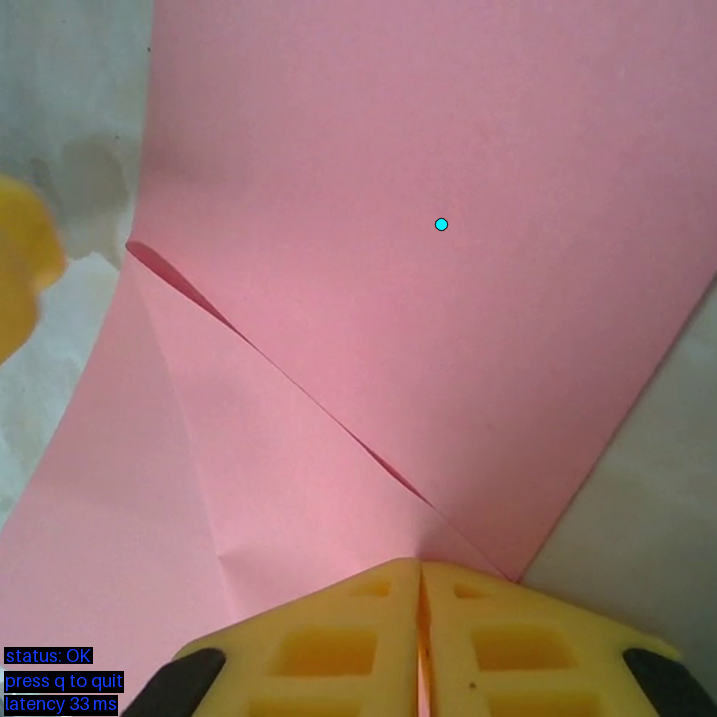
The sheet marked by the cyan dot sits 7.3 cm from the camera.
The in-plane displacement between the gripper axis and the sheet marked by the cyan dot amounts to 0.1 cm to the right and 5.6 cm up.
